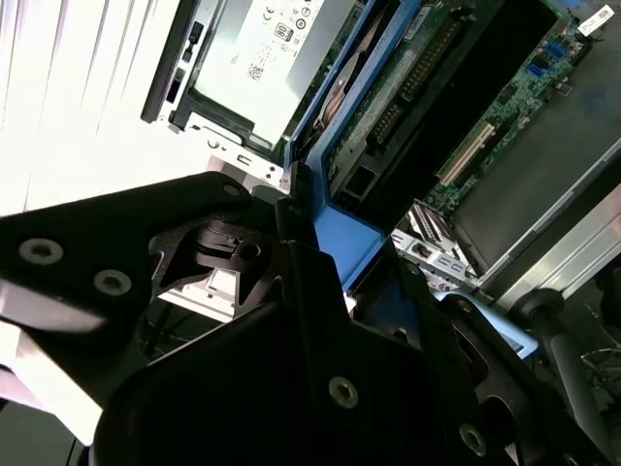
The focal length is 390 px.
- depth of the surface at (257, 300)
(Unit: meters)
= 0.100
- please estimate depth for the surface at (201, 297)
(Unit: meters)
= 0.603
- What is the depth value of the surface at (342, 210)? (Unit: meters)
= 0.131
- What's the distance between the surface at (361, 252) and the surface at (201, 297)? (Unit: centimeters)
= 51.3
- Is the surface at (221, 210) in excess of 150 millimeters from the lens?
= No.
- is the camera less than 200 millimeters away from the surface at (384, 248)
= Yes.
